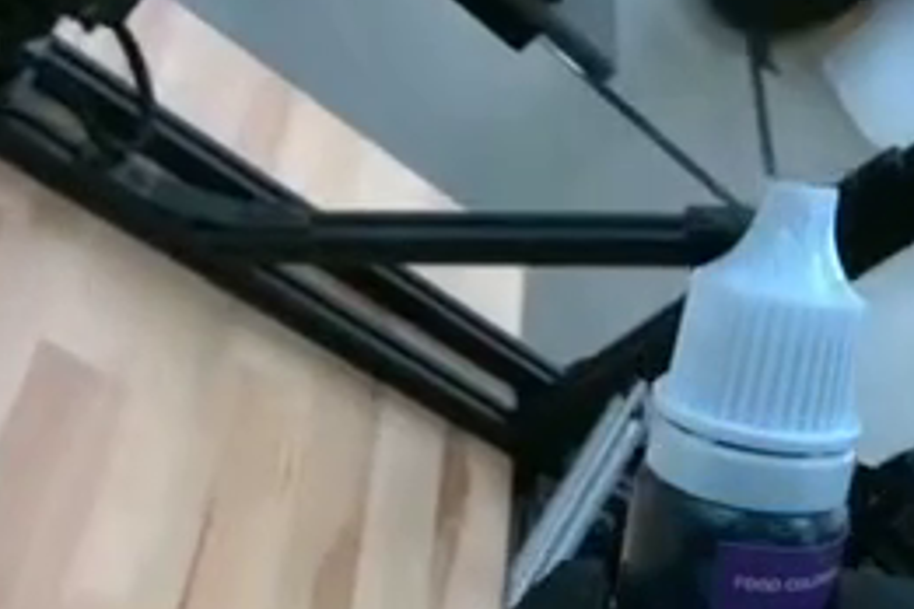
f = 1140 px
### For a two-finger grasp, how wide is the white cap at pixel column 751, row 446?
0.5 in.

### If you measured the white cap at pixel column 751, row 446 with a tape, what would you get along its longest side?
1.1 in.

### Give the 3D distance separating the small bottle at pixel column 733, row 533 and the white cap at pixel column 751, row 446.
0.3 in.

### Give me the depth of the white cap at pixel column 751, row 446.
3.4 in.

